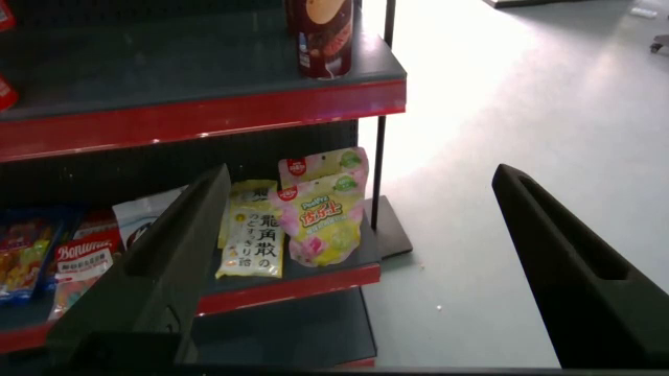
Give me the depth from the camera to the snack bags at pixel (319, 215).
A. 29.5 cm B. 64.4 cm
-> B
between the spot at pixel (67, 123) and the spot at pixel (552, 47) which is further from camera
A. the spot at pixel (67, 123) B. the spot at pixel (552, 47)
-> B
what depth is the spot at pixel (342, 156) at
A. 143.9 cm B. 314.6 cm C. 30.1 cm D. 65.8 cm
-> D
